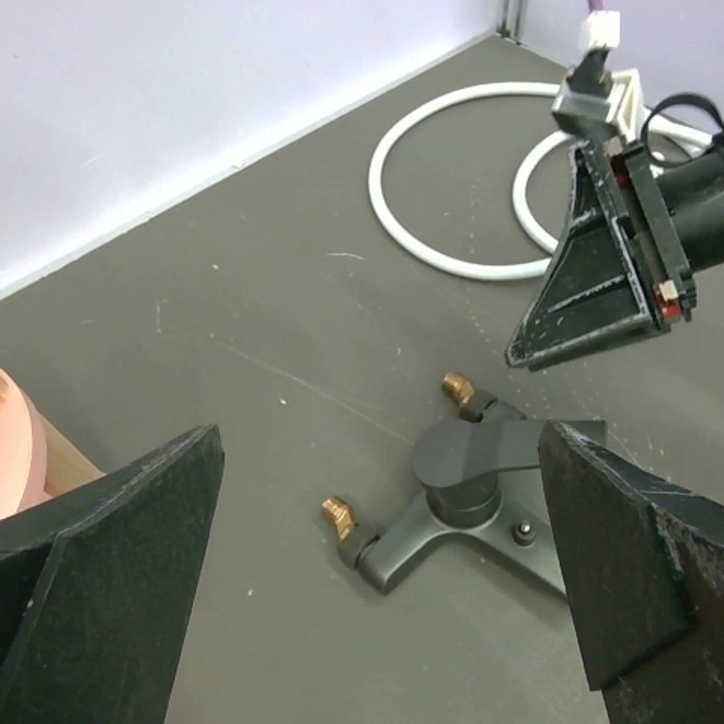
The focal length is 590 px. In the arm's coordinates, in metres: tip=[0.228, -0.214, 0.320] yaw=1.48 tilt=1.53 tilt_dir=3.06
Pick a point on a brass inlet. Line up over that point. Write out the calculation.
Brass inlet: at (334, 509)
Where the gripper would land: (410, 669)
Gap right in the picture ≈ -0.053 m
Gap up in the picture ≈ 0.104 m
Picture right, in the arm's axes = (cos(yaw), sin(yaw)) = (cos(1.48), sin(1.48)) = (0.091, 0.996)
Picture up, in the arm's axes = (-sin(yaw), cos(yaw)) = (-0.996, 0.091)
Move = gap right × picture right + gap up × picture up = -0.053 × (0.091, 0.996) + 0.104 × (-0.996, 0.091) = (-0.108, -0.043) m
Target = tip + move = (0.228, -0.214) + (-0.108, -0.043) = (0.120, -0.257) m
Length of the move = √((-0.108)² + (-0.043)²) = 0.116 m
Already lined up (within 0.02 m)? 0.116 ≥ 0.02, so no
